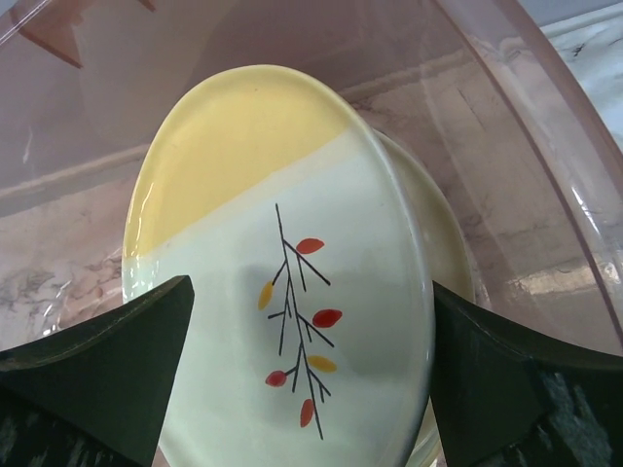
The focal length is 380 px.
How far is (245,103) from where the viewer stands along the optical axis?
0.561 ft

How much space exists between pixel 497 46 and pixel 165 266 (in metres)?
0.193

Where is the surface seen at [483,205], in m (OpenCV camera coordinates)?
(0.101, -0.018, 0.227)

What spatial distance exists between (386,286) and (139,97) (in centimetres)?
15.6

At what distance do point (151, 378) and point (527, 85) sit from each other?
0.123 m

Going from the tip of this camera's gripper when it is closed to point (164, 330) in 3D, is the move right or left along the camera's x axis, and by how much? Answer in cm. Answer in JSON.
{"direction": "left", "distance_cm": 4.2}

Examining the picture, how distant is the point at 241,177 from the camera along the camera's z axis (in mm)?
177

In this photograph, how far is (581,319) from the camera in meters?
0.205

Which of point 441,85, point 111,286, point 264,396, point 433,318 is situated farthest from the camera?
point 111,286

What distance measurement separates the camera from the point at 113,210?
0.334 metres

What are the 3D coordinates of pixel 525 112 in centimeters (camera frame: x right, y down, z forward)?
(4.5, -2.6, 8.0)

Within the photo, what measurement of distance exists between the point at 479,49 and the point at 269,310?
12.2 cm

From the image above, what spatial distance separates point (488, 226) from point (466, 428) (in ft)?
0.509

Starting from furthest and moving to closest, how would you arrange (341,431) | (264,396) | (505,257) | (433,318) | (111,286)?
(111,286)
(505,257)
(264,396)
(341,431)
(433,318)

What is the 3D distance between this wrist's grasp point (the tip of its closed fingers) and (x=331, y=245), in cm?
2.1

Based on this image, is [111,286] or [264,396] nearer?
[264,396]

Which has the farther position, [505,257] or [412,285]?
[505,257]

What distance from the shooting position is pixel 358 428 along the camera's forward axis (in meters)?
0.136

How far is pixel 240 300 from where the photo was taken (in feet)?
0.575

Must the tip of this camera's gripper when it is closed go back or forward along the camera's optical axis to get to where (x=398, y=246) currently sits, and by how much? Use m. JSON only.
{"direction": "back", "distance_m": 0.021}

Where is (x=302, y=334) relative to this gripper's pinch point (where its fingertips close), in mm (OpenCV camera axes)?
(1, 20, 3)

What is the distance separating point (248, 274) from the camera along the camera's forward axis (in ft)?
0.567

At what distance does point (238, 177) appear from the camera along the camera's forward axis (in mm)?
179

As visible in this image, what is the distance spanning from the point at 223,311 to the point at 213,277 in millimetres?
18

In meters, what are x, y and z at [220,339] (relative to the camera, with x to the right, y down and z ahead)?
(-0.045, 0.049, 0.182)

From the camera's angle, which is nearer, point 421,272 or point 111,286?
point 421,272

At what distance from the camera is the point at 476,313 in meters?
0.100
